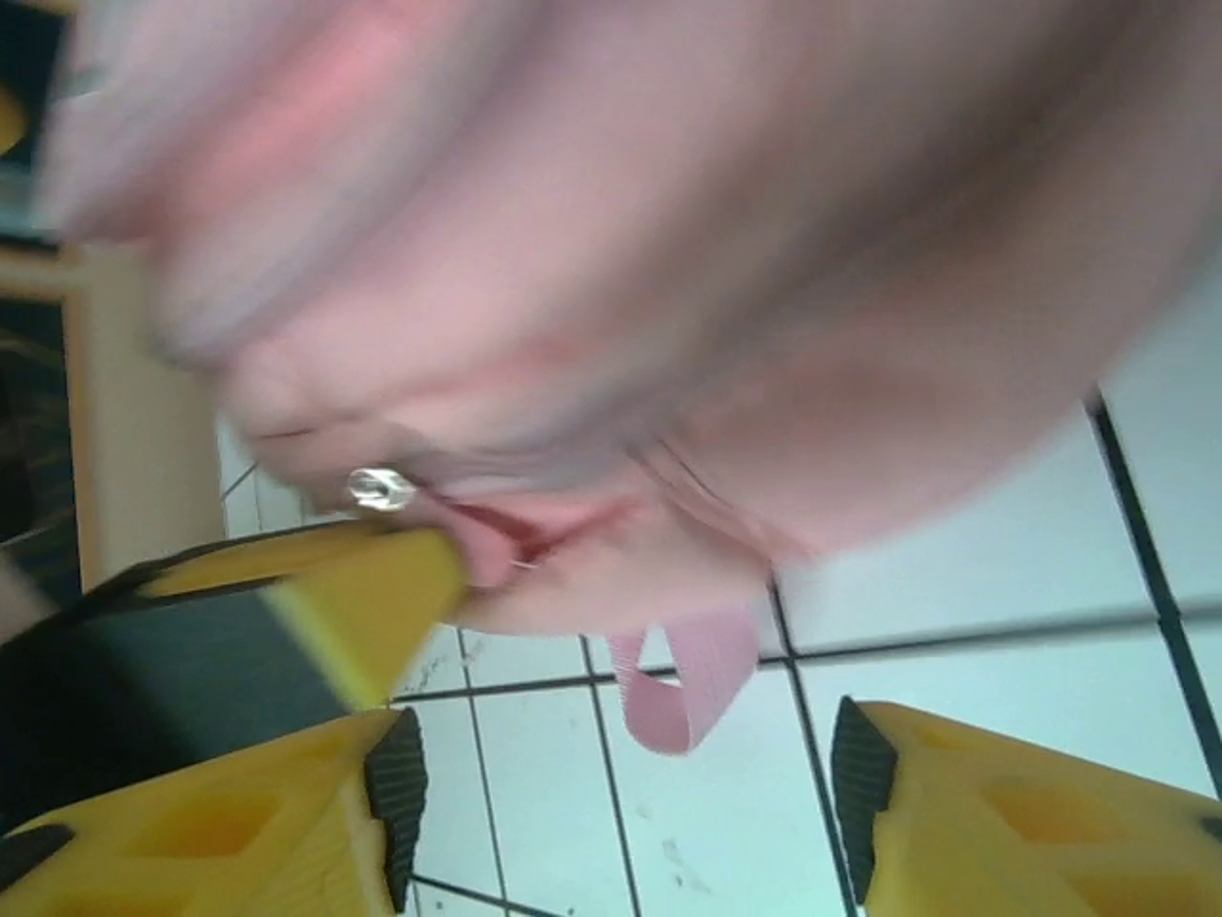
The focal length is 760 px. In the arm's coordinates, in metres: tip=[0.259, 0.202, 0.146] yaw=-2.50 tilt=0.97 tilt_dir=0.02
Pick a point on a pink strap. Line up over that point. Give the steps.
Pink strap: pixel (715, 648)
Spot straight below the gripper: (1051, 619)
Offset right in the picture ≈ -0.093 m
Offset up in the picture ≈ -0.018 m
Picture right, in the arm's axes = (cos(yaw), sin(yaw)) = (cos(-2.50), sin(-2.50)) = (-0.801, -0.598)
Picture up, in the arm's axes = (-sin(yaw), cos(yaw)) = (0.598, -0.801)
Move = offset right * picture right + offset up * picture up = -0.093 * (-0.801, -0.598) + (-0.018) * (0.598, -0.801) = (0.064, 0.070) m
Goal = tip + move = (0.259, 0.202) + (0.064, 0.070) = (0.323, 0.272) m
Distance to move = sqrt(0.064^2 + 0.070^2) = 0.095 m
Lined up before the move (within 0.02 m)? 0.095 >= 0.02, so no
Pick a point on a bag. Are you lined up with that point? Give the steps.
Bag: pixel (690, 373)
Spot straight below the gripper: (1051, 619)
Offset right in the picture ≈ -0.033 m
Offset up in the picture ≈ 0.055 m
Picture right, in the arm's axes = (cos(yaw), sin(yaw)) = (cos(-2.50), sin(-2.50)) = (-0.801, -0.598)
Picture up, in the arm's axes = (-sin(yaw), cos(yaw)) = (0.598, -0.801)
Move = offset right * picture right + offset up * picture up = -0.033 * (-0.801, -0.598) + 0.055 * (0.598, -0.801) = (0.059, -0.024) m
Goal = tip + move = (0.259, 0.202) + (0.059, -0.024) = (0.318, 0.178) m
Distance to move = sqrt(0.059^2 + (-0.024)^2) = 0.064 m
Lined up (within 0.02 m)? 0.064 >= 0.02, so no
